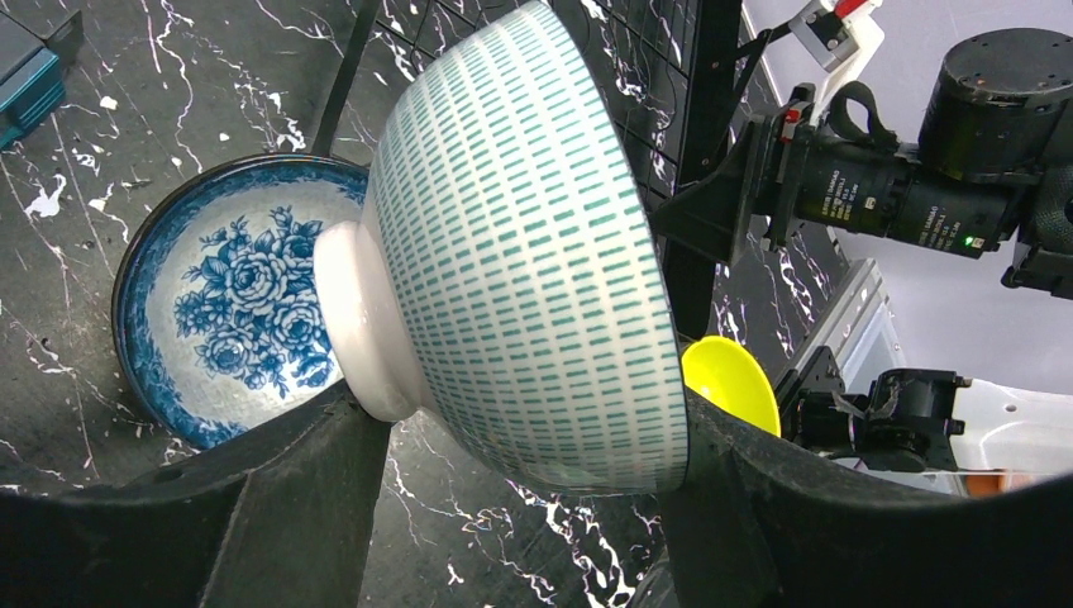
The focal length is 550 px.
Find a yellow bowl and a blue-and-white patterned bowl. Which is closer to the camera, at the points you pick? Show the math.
Yellow bowl: at (720, 367), depth: about 41.9 cm
Blue-and-white patterned bowl: at (218, 326), depth: about 21.8 cm
Compare the depths: 21.8 < 41.9
Answer: blue-and-white patterned bowl
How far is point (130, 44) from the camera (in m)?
0.261
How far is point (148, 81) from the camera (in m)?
0.265
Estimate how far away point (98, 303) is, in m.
0.245
